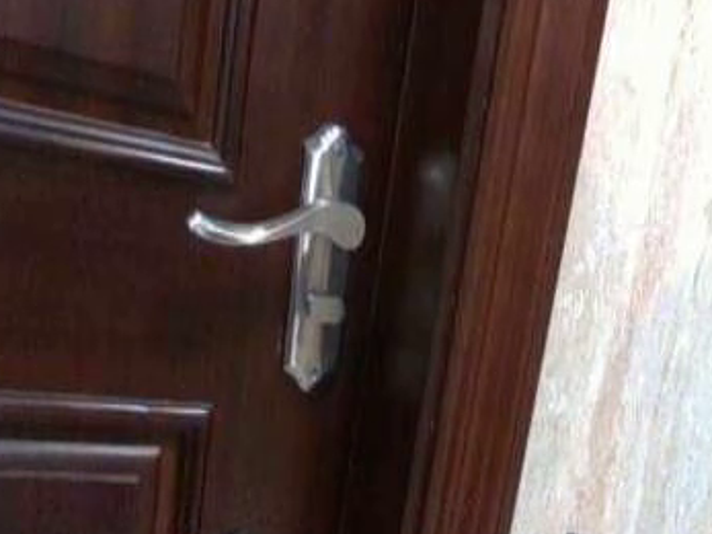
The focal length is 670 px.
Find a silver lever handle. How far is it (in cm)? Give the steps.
Pixel: (335, 220)
Endpoints: (187, 219), (364, 225)
Apparent size = √((364 - 187)² + (225 - 219)²) = 177 px
Actual size ≈ 11.8 cm
Distance = focal length · actual size / apparent size = 670 · 11.8 / 177 = 44.7 cm
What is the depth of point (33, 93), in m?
0.415
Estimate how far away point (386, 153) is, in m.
0.506
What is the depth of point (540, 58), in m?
0.413
